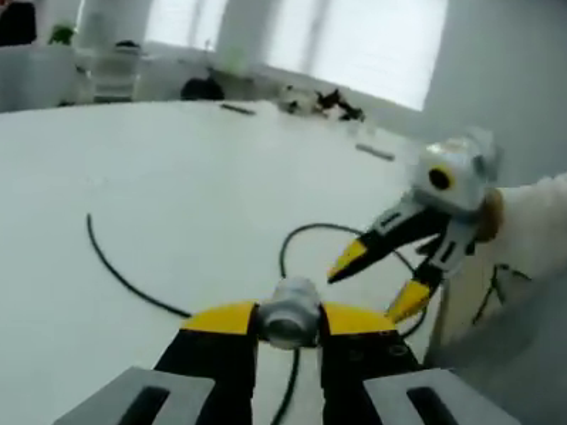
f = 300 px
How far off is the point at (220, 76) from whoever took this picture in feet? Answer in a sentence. That's 8.2 ft.
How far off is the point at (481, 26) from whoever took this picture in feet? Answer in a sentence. That's 5.4 ft.
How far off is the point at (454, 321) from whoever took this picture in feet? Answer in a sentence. That's 4.9 ft.
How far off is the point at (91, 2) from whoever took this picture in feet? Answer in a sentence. That's 12.8 ft.
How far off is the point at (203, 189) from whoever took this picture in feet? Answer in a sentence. That's 1.9 ft.
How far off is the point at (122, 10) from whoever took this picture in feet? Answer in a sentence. That's 11.5 ft.
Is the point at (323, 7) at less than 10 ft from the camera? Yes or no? yes
